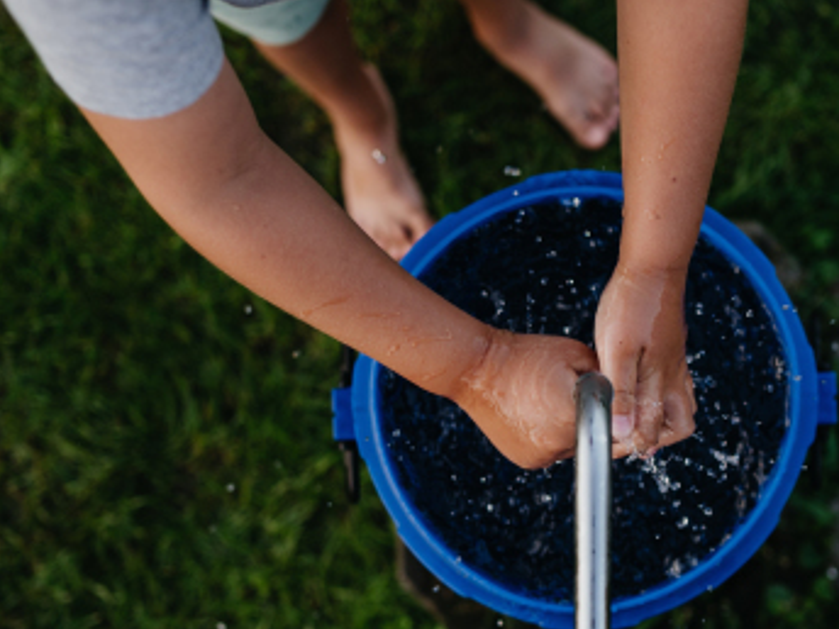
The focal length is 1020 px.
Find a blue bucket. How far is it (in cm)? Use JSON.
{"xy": [671, 591], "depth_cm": 73.1}
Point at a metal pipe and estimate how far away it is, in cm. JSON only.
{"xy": [593, 574], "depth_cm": 55.1}
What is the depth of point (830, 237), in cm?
104.6
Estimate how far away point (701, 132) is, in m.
0.654
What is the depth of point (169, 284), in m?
1.091
